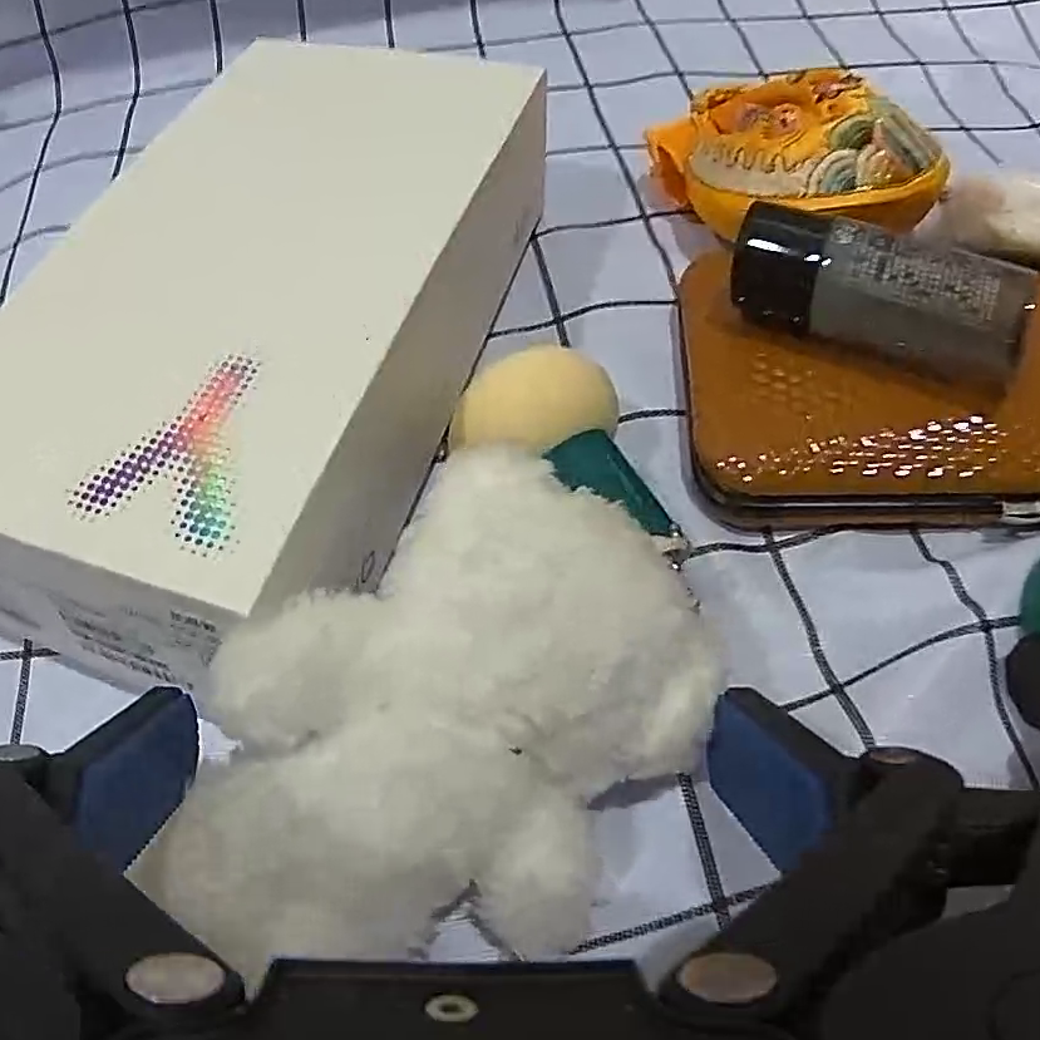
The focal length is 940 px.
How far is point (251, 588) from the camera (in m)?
0.14
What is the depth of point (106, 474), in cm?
15.9
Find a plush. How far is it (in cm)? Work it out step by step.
Location: (448, 709)
Edge pixels: (246, 622), (596, 846)
Size in pixels = sqrt((596 - 246)^2 + (846 - 622)^2) = 416 px
Actual size: about 6.7 cm
Distance from the camera = focal length * actual size / size in pixels = 940 * 6.7 / 416 = 15.1 cm
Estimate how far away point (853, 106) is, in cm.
22.0
